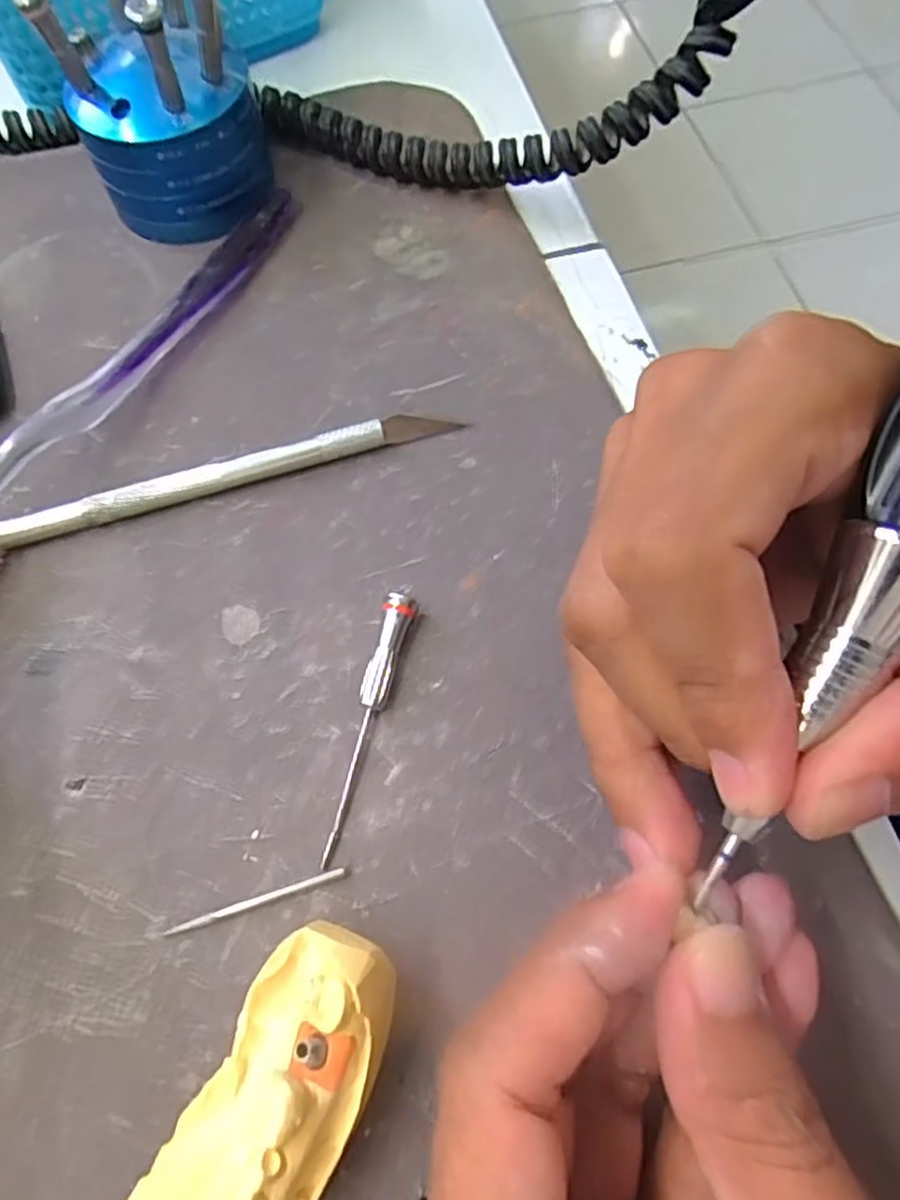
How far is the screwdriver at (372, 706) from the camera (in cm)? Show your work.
Edges: (414, 599), (320, 868)
True size parallel to the image plane ≈ 6.9 cm
Size in pixels = √((414 − 320)² + (868 − 599)²) = 285 px
Focal length ≈ 690 px
Depth = focal length × true size ÷ size in pixels = 690 × 6.9 ÷ 285 = 16.7 cm
